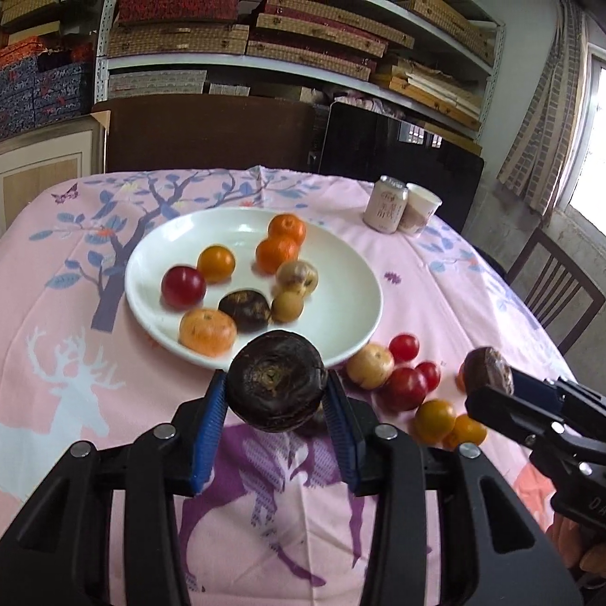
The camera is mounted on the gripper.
1. If detections are sorted by top-left-origin y in ascending order, which comes first, the paper cup or the dark purple mangosteen?
Options: the paper cup | the dark purple mangosteen
the paper cup
2. Someone faces the lens and wants the paper cup. Starting from the dark purple mangosteen, which way should they reach, their right or left?
Options: right | left
left
3. If rows were numbered upward starting from the bottom edge, which of the dark purple mangosteen or the paper cup would be in a higher-numbered row?
Options: the dark purple mangosteen | the paper cup
the paper cup
4. If the dark purple mangosteen rolls and bumps the paper cup, does the paper cup get pushed left or right as the camera sees it?
Options: right | left
right
